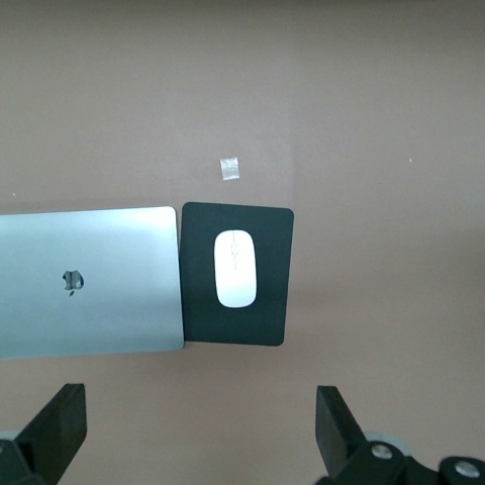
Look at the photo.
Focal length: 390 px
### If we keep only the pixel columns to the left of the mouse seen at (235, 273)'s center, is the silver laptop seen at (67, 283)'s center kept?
Yes.

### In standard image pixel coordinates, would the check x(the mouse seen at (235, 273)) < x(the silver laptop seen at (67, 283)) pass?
No.

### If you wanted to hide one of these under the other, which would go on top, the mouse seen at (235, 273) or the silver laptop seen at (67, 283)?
The silver laptop.

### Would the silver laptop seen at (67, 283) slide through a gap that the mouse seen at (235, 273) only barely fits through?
No.

